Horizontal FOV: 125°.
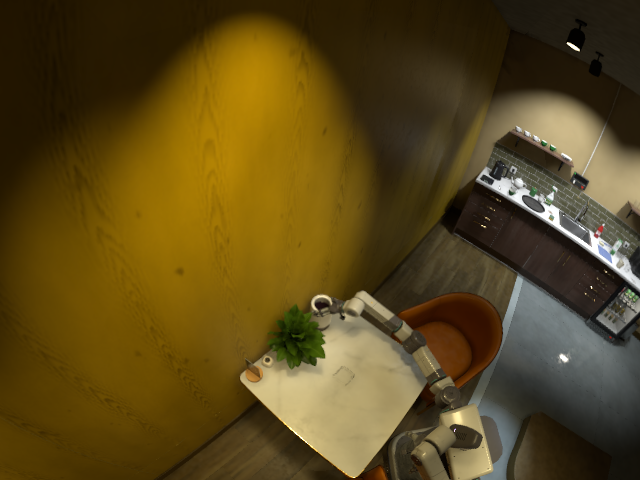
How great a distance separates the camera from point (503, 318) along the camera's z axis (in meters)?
2.731

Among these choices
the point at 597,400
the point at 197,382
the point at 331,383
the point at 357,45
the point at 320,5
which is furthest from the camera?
the point at 597,400

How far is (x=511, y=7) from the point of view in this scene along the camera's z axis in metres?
1.434

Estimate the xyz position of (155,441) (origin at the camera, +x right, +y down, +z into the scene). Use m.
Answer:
(-0.831, 1.018, 1.072)

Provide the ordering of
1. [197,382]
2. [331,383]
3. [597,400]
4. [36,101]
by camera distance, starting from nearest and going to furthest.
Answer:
[36,101], [197,382], [331,383], [597,400]

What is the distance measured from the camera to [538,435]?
162.4 cm

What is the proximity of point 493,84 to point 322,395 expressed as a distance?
11.985 feet

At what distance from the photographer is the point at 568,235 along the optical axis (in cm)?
253.2

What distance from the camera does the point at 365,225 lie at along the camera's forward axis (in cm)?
168.2

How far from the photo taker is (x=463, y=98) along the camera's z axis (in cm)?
200.9

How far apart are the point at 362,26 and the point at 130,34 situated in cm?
71.4

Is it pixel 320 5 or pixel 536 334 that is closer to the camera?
pixel 320 5

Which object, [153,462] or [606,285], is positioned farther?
[606,285]

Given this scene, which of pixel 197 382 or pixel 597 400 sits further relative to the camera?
pixel 597 400

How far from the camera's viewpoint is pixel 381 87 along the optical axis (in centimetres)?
105.0

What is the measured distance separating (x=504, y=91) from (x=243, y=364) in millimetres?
3948

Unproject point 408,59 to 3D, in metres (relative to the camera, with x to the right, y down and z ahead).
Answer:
(0.390, -0.795, 1.084)

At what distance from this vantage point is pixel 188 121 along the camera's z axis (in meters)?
0.553

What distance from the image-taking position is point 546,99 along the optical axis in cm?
250.0

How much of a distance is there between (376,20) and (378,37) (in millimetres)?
70

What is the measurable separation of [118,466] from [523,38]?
5112 millimetres

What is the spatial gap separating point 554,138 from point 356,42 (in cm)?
338.4

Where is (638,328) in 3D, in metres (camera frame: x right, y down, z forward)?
(4.884, 1.357, 2.415)
